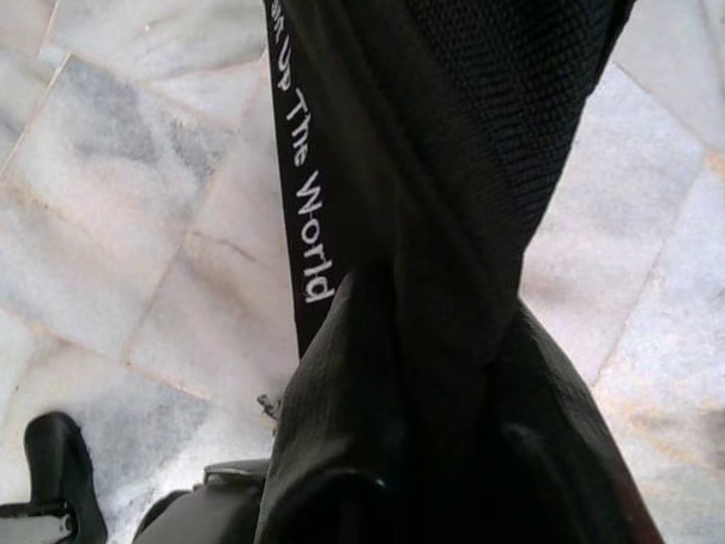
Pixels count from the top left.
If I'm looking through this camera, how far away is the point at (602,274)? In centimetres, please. 69.2 cm
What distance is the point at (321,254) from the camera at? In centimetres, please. 14.1 cm
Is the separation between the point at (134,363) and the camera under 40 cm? No
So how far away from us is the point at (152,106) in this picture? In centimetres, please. 67.2 cm
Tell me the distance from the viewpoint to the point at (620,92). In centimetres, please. 71.7 cm
